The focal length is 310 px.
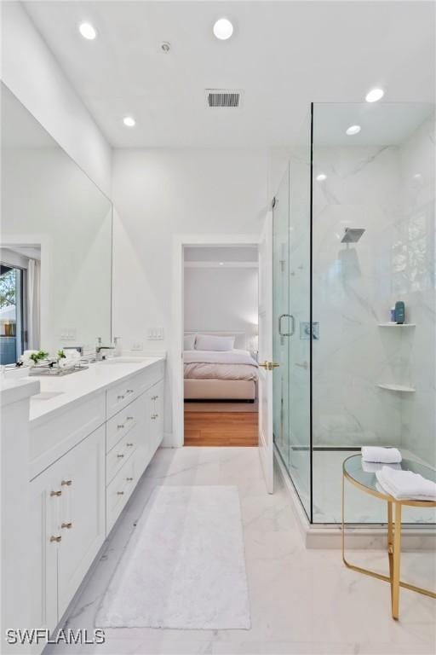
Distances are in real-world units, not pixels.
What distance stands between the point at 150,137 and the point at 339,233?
1.91 meters

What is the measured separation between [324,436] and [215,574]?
133cm

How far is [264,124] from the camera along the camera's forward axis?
105 inches

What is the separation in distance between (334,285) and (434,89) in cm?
153

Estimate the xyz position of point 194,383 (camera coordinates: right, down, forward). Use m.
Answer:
(-0.34, 0.82, 4.57)

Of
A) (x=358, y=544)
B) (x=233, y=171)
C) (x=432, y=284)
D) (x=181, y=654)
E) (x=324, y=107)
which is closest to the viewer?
(x=181, y=654)

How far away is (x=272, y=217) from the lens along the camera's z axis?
8.40 feet

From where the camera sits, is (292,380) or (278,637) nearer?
(278,637)

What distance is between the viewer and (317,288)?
86.8 inches

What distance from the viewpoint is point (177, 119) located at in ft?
8.54

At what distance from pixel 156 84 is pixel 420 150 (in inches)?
78.2

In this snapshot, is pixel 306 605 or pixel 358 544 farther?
pixel 358 544

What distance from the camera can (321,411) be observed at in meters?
2.55

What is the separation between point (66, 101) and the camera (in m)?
2.17

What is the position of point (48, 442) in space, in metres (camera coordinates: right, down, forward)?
(-0.56, 0.38, 1.03)

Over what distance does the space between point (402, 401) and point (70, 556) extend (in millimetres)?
2509

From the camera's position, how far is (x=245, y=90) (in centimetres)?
228

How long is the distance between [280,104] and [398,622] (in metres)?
3.12

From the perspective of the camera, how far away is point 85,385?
1472 millimetres

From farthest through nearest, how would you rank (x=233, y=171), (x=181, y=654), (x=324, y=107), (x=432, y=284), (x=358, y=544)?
1. (x=233, y=171)
2. (x=432, y=284)
3. (x=324, y=107)
4. (x=358, y=544)
5. (x=181, y=654)

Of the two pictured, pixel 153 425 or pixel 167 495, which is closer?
pixel 167 495

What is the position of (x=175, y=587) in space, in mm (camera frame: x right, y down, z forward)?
(-185, 1140, 1375)

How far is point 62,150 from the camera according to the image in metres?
2.12
